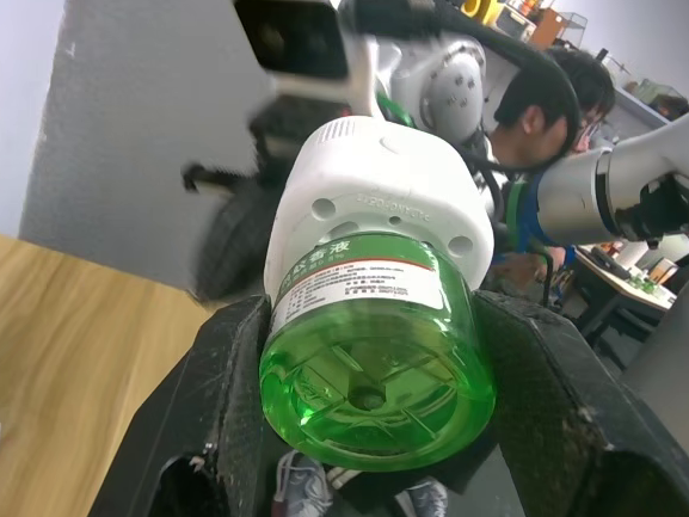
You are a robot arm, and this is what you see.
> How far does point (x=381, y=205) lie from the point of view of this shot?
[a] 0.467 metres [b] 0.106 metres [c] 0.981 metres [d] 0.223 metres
b
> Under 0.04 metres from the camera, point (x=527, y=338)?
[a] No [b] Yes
a
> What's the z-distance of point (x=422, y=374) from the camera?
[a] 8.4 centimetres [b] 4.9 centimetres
a
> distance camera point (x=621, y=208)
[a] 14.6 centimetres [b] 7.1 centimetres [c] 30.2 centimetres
c
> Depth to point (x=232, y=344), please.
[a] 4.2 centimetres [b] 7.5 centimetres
b
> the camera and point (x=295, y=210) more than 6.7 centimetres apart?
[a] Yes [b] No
a
